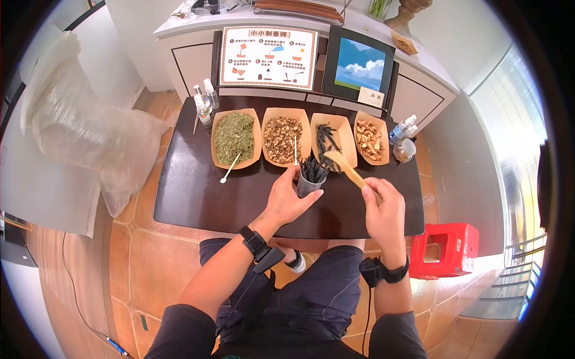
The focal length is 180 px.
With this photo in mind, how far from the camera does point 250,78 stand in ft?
1.632

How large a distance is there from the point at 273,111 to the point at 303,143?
0.404 ft

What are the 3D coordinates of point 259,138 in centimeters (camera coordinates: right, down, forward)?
(-3.3, -11.8, 44.0)

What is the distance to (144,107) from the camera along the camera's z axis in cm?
115.3

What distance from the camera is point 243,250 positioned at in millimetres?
330

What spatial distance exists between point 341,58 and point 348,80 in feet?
0.252

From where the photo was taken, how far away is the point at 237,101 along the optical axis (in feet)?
3.146

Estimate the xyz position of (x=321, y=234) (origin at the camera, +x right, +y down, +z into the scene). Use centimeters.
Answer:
(15.2, 14.8, 54.0)

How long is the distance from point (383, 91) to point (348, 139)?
0.270 meters

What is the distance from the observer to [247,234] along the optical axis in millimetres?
347

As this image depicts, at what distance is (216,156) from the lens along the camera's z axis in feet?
1.384

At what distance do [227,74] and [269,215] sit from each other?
1.467 ft

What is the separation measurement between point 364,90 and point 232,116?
0.428 m

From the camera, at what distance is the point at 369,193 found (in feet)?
0.931

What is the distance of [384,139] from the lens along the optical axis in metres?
0.465

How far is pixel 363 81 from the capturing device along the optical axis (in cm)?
47.2

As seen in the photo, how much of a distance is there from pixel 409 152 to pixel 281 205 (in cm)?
41.1

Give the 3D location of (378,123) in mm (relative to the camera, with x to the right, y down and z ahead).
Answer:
(331, -198, 479)
